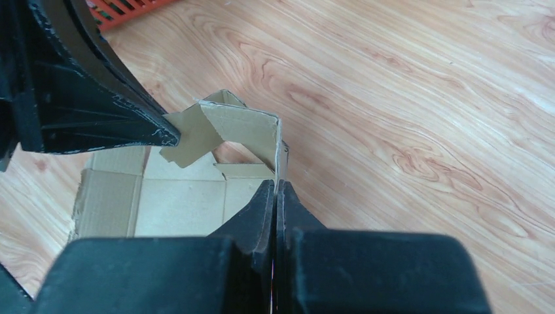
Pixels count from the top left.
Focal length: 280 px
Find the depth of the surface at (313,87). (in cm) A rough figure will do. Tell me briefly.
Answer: I'd estimate 30 centimetres.
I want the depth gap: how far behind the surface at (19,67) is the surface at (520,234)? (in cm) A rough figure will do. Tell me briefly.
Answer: Estimated 12 centimetres.
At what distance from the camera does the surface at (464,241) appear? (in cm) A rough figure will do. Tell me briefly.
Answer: I'd say 25 centimetres.
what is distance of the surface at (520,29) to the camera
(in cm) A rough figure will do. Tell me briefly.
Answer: Close to 27 centimetres.
